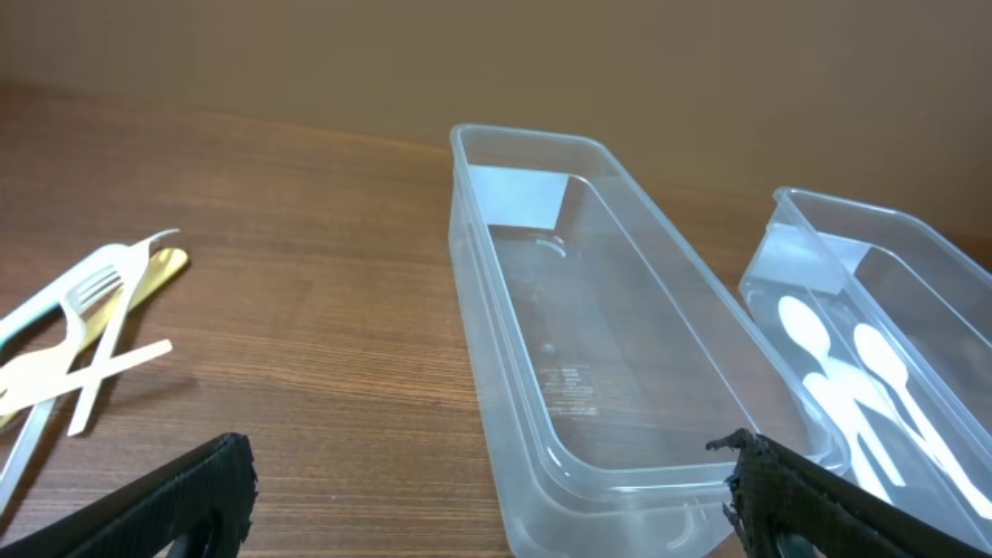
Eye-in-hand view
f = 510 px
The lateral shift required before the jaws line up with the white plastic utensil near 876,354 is 30.0 centimeters to the right.
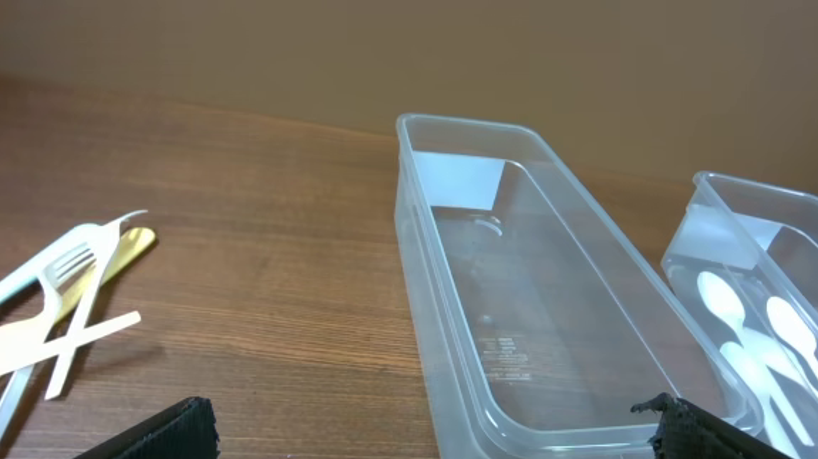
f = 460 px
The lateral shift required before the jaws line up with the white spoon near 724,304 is 25.7 centimeters to the right.
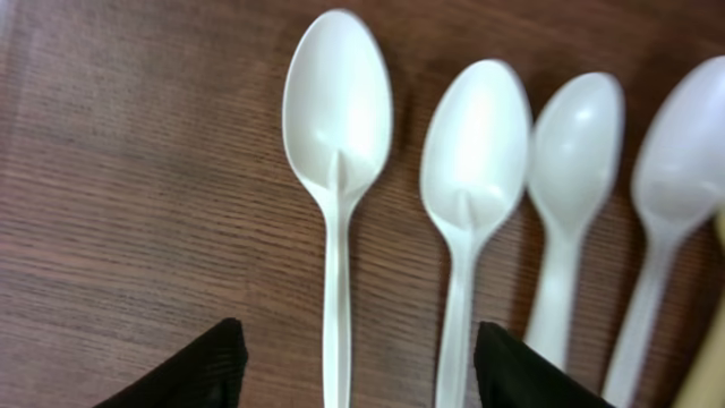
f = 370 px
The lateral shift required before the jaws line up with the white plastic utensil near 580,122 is 7.6 centimeters to the right.
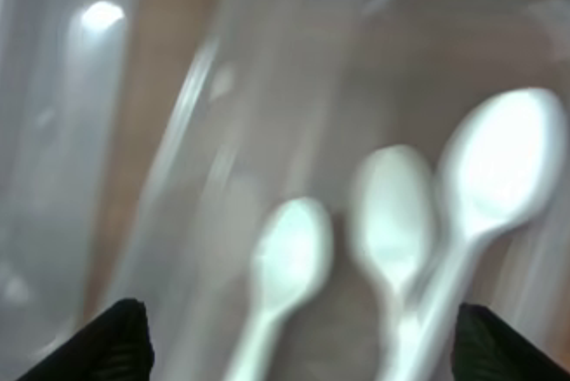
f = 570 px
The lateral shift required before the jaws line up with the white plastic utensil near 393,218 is 4.1 centimeters to the right.
